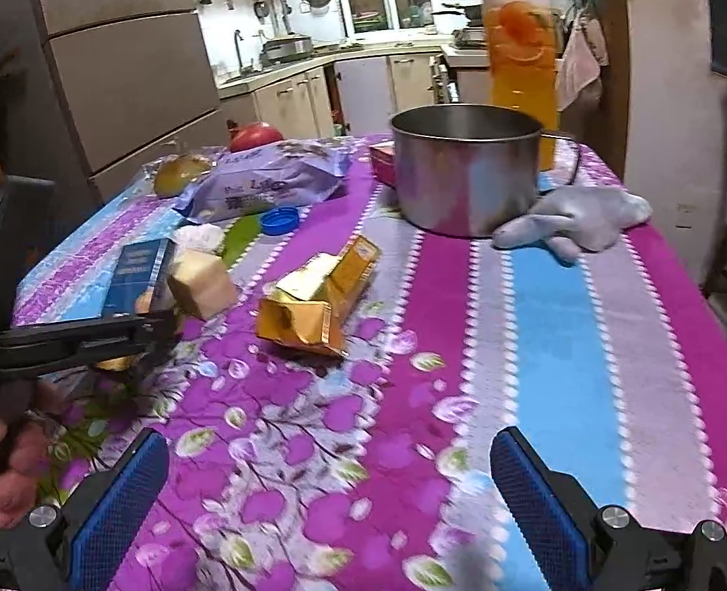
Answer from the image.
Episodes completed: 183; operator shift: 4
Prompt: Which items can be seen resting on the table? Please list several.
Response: Metal pot, grey cloth, snack bag, blue cap, small boxes

Prompt: Not the pixel distance, the real one: how far is the orange drink bottle located at column 522, row 46 from the grey cloth located at column 574, row 220 (centimetres)? No need to be exact. Tell me briefly.
Response: They're about 22cm apart.

Prompt: How far is the purple snack bag located at column 259, row 184 away from the steel pot located at column 466, row 164 (centimetres)? No need to be exact. Tell me briefly.
Response: I'd say 22cm.

Prompt: Find the distance between the purple snack bag located at column 259, row 184 and the camera. I need it in centimetres. No need to be exact. Tell me briefly.
Response: Approximately 40cm.

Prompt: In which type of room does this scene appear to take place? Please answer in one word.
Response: Kitchen

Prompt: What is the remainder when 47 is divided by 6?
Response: The remainder is 5

Prompt: What's the depth of the steel pot located at column 466, row 164 in this frame (centimetres)? No need to be exact. Tell me briefly.
Response: 29cm or so.

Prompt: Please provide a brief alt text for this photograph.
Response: Robot gripper over a cluttered, colourful table

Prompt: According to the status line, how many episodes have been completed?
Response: 183 episodes

